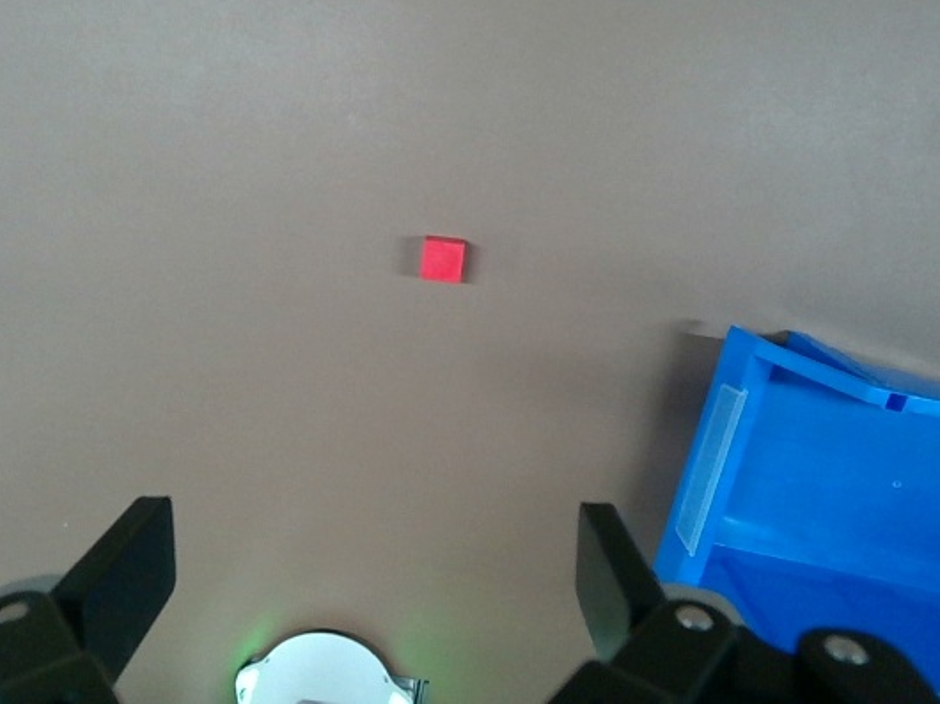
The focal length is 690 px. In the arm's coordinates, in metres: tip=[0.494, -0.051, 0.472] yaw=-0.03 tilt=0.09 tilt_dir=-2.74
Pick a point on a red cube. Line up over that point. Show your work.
Red cube: at (442, 261)
Where the gripper would land: (452, 288)
Gap right in the image: about -0.008 m
Gap up in the image: about 0.027 m
Image right, in the arm's axes = (cos(yaw), sin(yaw)) = (cos(-0.03), sin(-0.03)) = (1.000, -0.030)
Image up, in the arm's axes = (-sin(yaw), cos(yaw)) = (0.030, 1.000)
Move = gap right * image right + gap up * image up = -0.008 * (1.000, -0.030) + 0.027 * (0.030, 1.000) = (-0.007, 0.027) m
New position = tip + move = (0.494, -0.051) + (-0.007, 0.027) = (0.487, -0.024) m
Distance to move = sqrt((-0.007)^2 + 0.027^2) = 0.028 m
Lined up before moving (within 0.02 m)? 0.028 >= 0.02, so no
